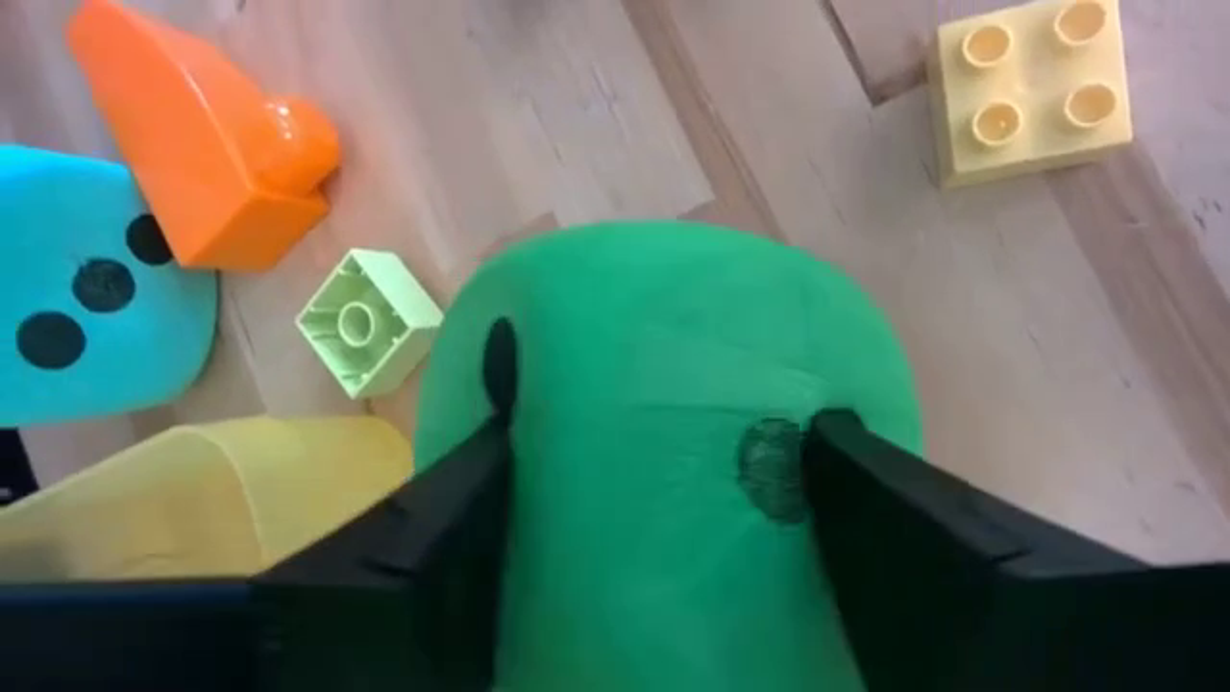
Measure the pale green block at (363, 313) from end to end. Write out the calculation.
Real span ≈ 3.2 cm
Opposite edges: (331, 273), (410, 372)
Span in the image = √((410 - 331)² + (372 - 273)²) = 127 px
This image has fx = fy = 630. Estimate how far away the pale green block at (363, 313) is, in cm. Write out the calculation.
Depth = focal length · real span / span in the image = 630 · 3.2 / 127 = 15.9 cm
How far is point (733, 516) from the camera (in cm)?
8.9
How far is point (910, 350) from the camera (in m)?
0.128
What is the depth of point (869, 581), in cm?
8.1
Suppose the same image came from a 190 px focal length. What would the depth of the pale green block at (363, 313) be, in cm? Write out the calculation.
Depth = focal length · real span / span in the image = 190 · 3.2 / 127 = 4.8 cm
